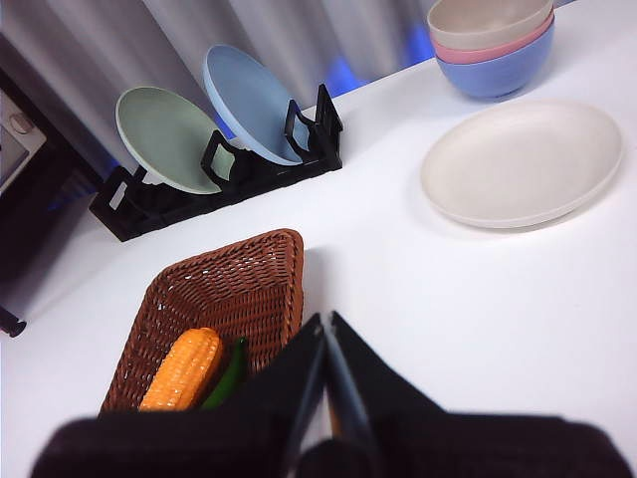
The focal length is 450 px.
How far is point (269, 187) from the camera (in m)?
0.68
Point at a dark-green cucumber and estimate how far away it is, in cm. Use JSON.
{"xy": [229, 372], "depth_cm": 41.3}
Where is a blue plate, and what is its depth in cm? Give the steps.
Position in the image: (249, 105)
Endpoints: (209, 48), (300, 162)
Span in the image = √((300 − 209)² + (162 − 48)²) = 146 px
Real span ≈ 19.1 cm
Depth = focal length × real span / span in the image = 450 × 19.1 / 146 = 58.9 cm
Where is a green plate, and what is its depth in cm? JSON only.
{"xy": [169, 139], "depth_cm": 68.0}
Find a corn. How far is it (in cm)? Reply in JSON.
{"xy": [184, 368], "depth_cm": 41.0}
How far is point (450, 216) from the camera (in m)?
0.47
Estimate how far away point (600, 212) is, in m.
0.42
